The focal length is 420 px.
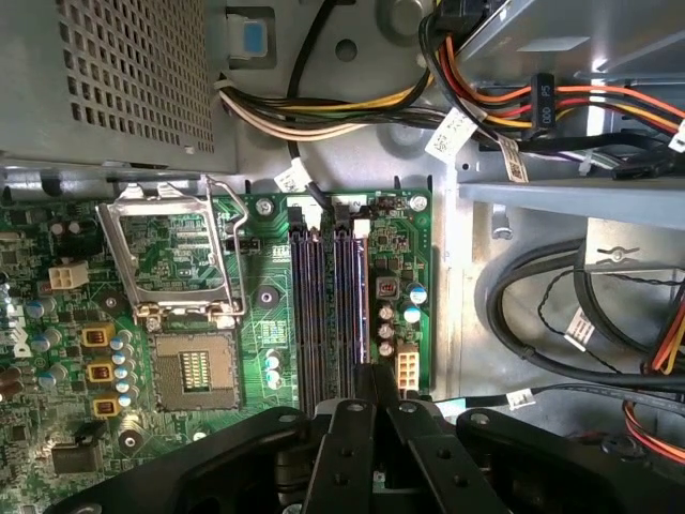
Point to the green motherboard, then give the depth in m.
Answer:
[268,320], 0.207 m

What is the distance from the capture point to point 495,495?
0.076 metres

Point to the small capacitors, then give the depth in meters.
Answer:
(385, 330), 0.197 meters

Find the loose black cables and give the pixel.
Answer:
(496,307)

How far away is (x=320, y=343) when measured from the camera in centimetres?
20.4

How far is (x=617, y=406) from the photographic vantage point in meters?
0.231

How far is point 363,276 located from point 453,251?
49 millimetres

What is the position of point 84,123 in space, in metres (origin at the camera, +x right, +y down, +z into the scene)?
(-0.045, -0.024, 0.073)

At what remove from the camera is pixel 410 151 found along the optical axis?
0.203m

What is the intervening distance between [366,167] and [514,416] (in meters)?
0.161

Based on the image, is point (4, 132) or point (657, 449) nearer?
point (4, 132)

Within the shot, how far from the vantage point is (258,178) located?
0.663 feet

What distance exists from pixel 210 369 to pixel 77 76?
16.2 cm

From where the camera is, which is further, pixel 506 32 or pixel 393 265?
pixel 393 265

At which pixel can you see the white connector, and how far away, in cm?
(407, 369), 20.3 cm

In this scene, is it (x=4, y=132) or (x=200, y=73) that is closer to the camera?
(x=4, y=132)

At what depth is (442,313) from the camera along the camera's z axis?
0.726ft

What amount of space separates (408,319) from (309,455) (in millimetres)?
105

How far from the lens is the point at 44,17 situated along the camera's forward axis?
64mm

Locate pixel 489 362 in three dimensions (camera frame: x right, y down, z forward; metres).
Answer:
(0.080, 0.055, 0.231)

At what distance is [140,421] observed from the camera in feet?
0.701
